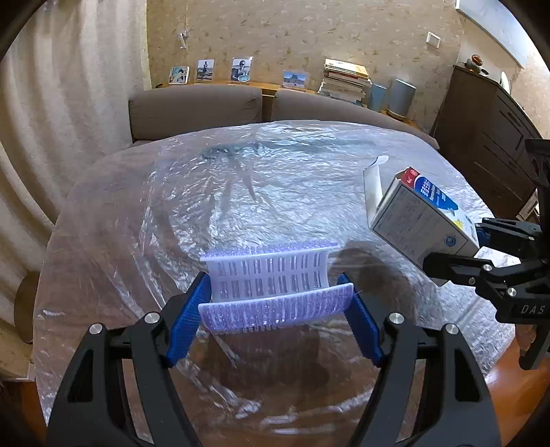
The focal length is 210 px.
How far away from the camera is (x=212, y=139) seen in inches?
10.94

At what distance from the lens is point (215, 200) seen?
20.1cm

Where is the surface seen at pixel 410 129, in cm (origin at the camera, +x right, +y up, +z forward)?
(74.2, 51.2, 88.0)

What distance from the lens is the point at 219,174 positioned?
0.743 feet

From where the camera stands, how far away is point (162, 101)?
102.6 centimetres

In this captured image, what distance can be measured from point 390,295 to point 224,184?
19.2 centimetres

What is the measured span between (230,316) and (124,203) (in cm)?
18.9

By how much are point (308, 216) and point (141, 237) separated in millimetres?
157

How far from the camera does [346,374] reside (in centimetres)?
11.0

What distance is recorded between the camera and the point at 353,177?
242 mm

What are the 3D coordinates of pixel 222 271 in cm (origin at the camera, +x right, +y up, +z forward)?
(-2.5, -2.3, 10.3)

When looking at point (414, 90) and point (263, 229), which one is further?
point (414, 90)

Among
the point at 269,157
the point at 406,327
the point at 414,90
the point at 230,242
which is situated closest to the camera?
the point at 406,327

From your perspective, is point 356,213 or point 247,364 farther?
point 356,213

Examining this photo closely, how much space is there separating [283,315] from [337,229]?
117 mm

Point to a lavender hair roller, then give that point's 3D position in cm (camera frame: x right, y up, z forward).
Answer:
(272, 289), at (0.0, -3.4, 10.8)

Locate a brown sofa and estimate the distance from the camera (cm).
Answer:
[196,110], 103.0 cm

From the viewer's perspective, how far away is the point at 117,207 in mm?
186

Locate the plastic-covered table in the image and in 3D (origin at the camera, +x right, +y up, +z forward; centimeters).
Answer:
(113,213), at (-17.1, 1.2, 18.1)

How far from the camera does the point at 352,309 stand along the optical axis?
91mm
